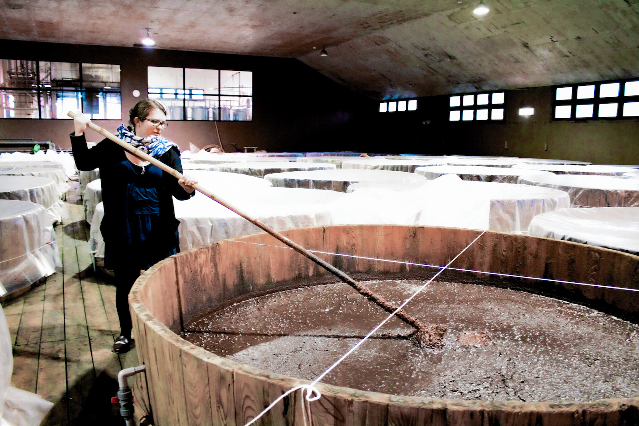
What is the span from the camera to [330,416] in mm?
996

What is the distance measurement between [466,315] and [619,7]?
25.5ft

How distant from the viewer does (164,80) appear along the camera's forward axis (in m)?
15.0

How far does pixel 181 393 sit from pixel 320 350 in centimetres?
64

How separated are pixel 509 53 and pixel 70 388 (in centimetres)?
1072

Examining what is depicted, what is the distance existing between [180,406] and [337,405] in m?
0.52

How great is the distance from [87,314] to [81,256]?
182 centimetres

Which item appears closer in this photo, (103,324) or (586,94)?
(103,324)

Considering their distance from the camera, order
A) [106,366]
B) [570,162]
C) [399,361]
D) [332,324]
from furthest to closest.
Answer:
[570,162] > [106,366] > [332,324] > [399,361]

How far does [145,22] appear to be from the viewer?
1134cm

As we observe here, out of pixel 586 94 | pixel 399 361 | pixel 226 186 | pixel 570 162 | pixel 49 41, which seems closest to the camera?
pixel 399 361

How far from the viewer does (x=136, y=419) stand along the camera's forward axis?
1669 millimetres

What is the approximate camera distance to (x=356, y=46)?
1319 cm

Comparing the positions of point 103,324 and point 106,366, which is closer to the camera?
point 106,366

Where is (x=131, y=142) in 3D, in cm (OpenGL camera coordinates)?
(-98, 37, -235)

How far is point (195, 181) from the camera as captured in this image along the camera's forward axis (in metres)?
2.23

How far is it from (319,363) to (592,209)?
266 cm

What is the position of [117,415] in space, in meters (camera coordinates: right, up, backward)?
(-0.95, -0.96, -2.13)

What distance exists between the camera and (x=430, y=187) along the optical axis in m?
3.95

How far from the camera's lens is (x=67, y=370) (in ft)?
8.22

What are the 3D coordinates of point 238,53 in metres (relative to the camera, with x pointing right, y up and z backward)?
(-2.81, 5.49, -15.48)

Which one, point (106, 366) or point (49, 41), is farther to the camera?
point (49, 41)

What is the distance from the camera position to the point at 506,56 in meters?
10.4
